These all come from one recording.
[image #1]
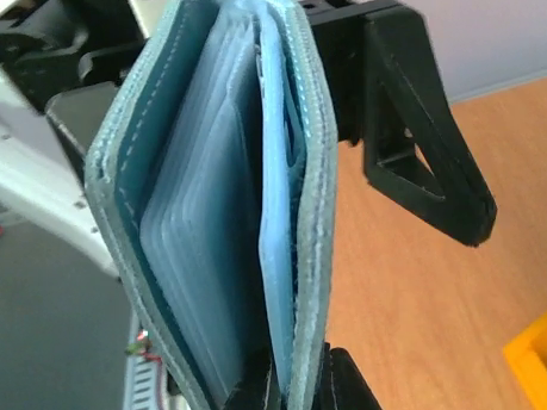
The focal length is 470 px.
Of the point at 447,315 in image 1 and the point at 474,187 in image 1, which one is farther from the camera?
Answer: the point at 447,315 in image 1
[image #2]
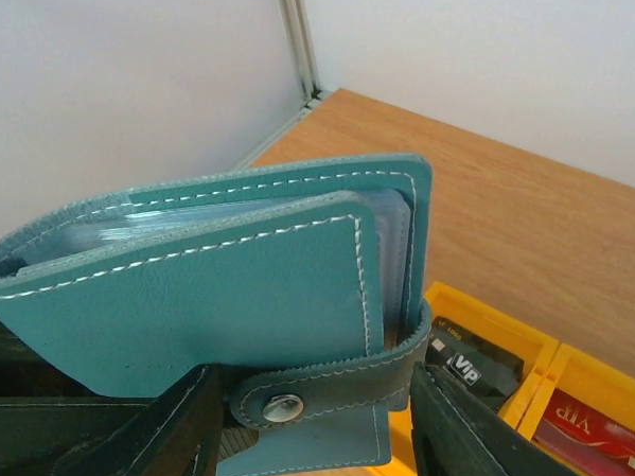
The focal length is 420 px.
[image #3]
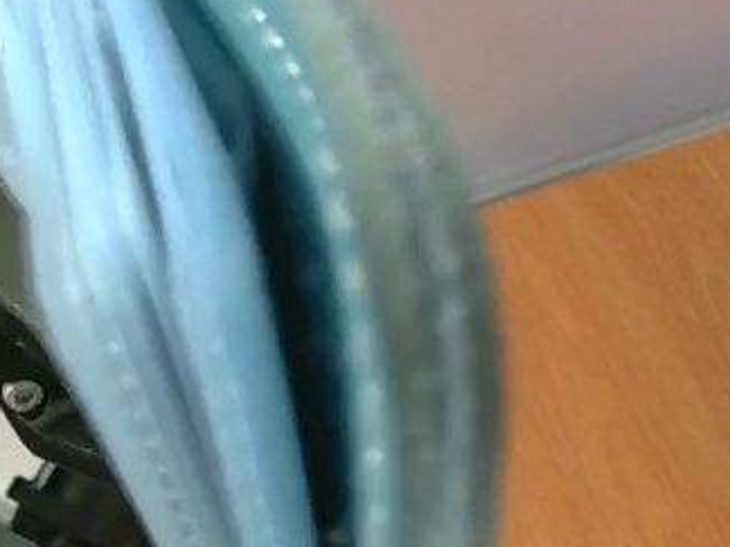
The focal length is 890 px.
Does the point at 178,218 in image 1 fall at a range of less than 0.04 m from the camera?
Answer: no
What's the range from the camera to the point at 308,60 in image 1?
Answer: 0.082 m
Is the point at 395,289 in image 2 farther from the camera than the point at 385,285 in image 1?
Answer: no
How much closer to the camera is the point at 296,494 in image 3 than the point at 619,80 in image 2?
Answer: 0.393 m
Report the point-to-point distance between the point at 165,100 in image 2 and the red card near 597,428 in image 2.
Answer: 0.636 m
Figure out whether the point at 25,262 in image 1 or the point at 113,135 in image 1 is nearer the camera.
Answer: the point at 113,135 in image 1
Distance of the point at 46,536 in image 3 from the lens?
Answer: 0.456 m
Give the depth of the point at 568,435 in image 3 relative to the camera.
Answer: 0.573 m
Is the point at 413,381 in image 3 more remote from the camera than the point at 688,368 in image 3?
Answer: no
